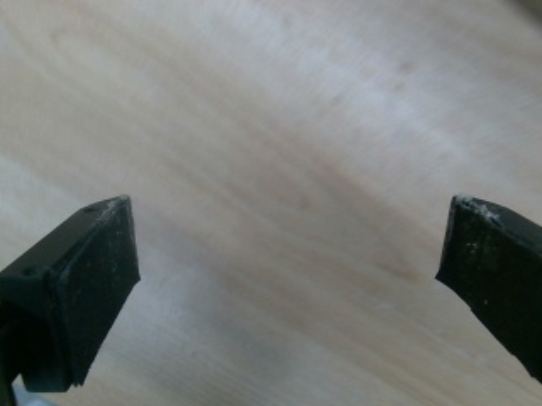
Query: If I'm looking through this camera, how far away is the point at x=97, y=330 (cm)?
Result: 7.6 cm
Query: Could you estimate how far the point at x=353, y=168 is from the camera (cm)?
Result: 13.3 cm
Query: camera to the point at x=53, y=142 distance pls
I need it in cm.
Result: 13.1 cm
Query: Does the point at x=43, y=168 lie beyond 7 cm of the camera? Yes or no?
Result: Yes
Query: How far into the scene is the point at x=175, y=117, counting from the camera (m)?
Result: 0.129 m
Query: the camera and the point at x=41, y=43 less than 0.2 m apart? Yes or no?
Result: Yes
